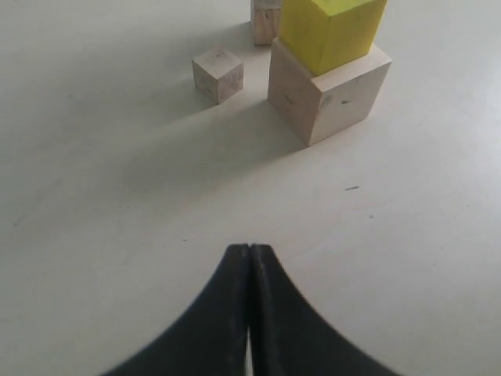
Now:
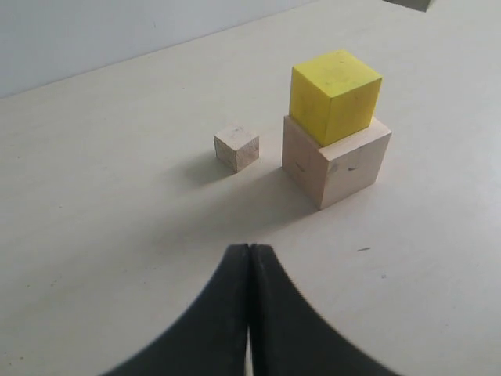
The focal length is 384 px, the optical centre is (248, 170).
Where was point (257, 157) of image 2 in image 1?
[241, 87]
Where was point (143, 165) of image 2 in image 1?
[113, 94]
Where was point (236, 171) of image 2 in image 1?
[217, 102]
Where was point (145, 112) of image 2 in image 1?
[113, 31]
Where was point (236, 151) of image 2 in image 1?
[217, 80]
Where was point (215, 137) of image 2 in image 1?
[194, 63]
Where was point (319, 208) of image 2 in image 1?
[307, 145]
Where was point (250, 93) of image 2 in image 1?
[232, 12]
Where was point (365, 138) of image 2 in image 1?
[363, 67]
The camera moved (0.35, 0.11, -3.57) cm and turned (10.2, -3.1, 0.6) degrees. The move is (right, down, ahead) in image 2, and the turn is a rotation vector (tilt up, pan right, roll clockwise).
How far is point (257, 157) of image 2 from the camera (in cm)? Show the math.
Same point in image 1: (241, 87)
Lens distortion: small
With the camera's turn undone = (241, 87) rotated by (-10.2, 3.1, -0.6) degrees = (261, 157)
Shift in x = 261 − 257 = 4 px, too small to triangulate
Estimated depth ≈ 48.5 cm
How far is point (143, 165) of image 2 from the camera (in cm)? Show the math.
Same point in image 1: (113, 94)
Lens distortion: small
With the camera's turn undone = (113, 94) rotated by (-10.2, 3.1, -0.6) degrees = (138, 165)
Shift in x = 138 − 143 = -5 px, too small to triangulate
Estimated depth ≈ 48.5 cm
